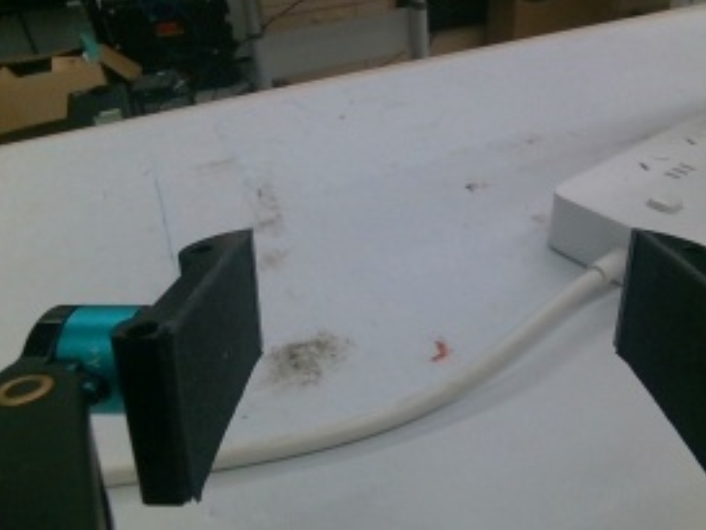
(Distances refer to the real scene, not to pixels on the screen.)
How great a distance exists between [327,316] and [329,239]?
0.207ft

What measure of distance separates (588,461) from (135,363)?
0.15 meters

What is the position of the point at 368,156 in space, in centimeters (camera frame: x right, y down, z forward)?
(1.1, -7.3, 37.7)

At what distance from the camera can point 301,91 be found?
50.2cm

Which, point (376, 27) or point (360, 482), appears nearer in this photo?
point (360, 482)

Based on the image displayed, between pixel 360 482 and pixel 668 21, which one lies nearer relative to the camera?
pixel 360 482

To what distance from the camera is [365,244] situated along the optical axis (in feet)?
0.95

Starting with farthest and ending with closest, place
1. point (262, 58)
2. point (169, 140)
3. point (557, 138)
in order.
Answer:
point (262, 58)
point (169, 140)
point (557, 138)

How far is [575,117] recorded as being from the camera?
0.40 m

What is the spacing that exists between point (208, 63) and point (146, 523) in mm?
2646

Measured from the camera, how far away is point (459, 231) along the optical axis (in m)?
0.29

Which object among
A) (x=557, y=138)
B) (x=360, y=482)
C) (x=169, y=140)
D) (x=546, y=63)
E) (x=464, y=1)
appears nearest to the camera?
(x=360, y=482)

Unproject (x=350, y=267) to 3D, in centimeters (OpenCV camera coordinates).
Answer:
(-0.1, 0.1, 27.4)

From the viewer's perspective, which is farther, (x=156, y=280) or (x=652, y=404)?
(x=156, y=280)

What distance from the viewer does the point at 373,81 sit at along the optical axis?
506 mm

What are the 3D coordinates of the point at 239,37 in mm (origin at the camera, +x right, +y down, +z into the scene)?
(-499, -1006, 2507)

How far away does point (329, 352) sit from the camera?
0.23 meters

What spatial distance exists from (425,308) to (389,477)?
0.08 metres

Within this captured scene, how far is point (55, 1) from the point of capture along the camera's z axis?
101.82 inches

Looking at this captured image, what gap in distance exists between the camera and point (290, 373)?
0.22 meters

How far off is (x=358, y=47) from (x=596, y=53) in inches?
60.78

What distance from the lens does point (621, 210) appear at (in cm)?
23.3

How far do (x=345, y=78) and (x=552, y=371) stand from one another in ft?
1.26
